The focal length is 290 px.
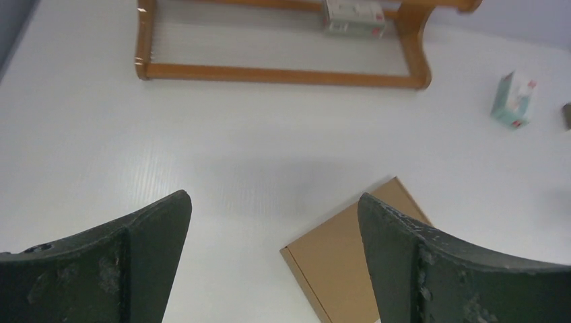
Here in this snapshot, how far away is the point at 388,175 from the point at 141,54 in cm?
41.5

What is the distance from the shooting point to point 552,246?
46.7 cm

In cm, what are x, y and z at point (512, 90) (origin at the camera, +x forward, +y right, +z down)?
(54.7, 43.4, -13.9)

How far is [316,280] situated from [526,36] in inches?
29.31

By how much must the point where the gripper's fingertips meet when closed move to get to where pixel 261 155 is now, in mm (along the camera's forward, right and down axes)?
(283, -28, -30)

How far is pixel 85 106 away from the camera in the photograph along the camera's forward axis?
1.348 ft

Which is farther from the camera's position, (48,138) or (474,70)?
(474,70)

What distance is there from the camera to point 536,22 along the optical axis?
24.97 inches

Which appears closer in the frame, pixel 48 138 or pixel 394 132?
pixel 48 138

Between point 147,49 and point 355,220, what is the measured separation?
0.405 metres

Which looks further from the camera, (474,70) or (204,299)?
(474,70)

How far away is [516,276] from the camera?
0.156ft

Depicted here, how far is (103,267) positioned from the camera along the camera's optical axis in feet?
0.258

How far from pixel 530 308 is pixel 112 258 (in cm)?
9.7

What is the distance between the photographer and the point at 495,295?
5.3 cm

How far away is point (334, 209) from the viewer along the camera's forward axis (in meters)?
0.421

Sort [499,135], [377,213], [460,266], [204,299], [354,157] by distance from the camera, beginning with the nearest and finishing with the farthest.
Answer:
[460,266]
[377,213]
[204,299]
[354,157]
[499,135]

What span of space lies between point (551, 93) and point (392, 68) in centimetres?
37.4

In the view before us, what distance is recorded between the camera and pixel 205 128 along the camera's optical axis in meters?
0.432

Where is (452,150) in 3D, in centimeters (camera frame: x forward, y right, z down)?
(50.4, 29.4, -2.3)

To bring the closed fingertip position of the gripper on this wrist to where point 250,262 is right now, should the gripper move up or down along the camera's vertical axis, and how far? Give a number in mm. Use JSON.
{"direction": "down", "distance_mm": 110}

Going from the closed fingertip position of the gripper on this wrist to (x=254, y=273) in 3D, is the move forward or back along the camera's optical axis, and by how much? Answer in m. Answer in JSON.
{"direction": "forward", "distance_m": 0.219}

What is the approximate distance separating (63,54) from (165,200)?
1.501 ft

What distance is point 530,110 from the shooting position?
1.759ft

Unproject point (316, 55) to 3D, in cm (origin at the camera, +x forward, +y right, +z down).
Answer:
(52.2, 5.7, -19.4)

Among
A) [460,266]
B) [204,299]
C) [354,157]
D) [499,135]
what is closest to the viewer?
[460,266]

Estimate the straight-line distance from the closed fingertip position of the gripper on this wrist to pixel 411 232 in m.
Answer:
0.074
